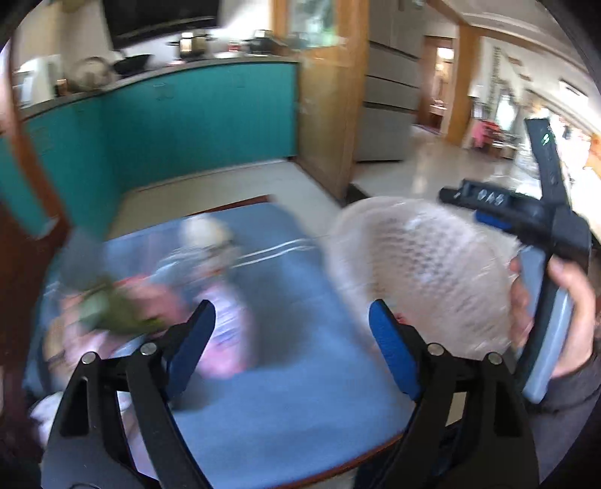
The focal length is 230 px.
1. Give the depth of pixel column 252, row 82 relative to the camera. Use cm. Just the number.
119.2
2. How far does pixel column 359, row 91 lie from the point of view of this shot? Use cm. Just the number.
88.6
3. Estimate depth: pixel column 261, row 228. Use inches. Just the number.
13.3
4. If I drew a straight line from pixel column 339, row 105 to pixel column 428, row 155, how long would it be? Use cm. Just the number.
182.6
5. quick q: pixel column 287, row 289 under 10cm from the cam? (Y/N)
N
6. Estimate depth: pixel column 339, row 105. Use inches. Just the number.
39.0
